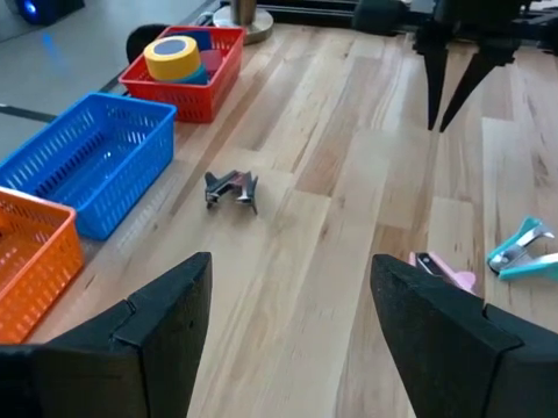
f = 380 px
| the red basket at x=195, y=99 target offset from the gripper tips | left 8.3 cm, up 3.2 cm, forward 34.5 cm |
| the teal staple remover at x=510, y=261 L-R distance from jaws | right 18.2 cm |
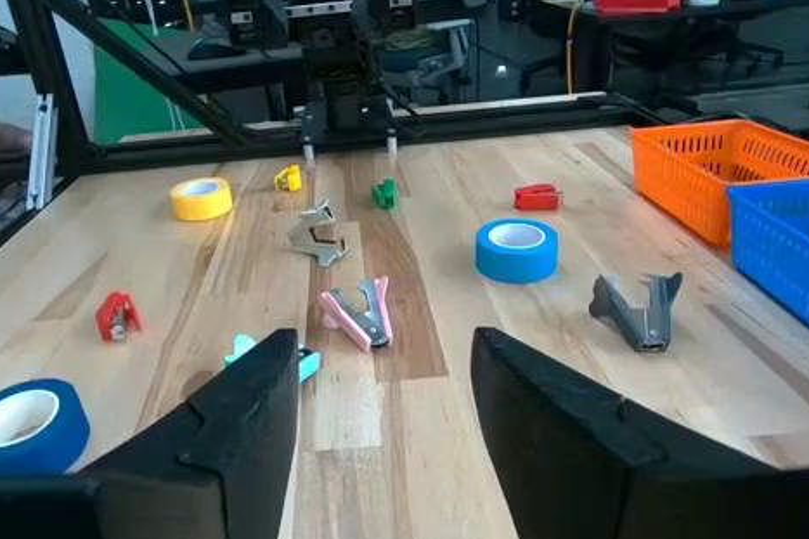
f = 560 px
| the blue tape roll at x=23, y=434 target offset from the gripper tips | left 18.0 cm, down 13.8 cm, forward 14.8 cm |
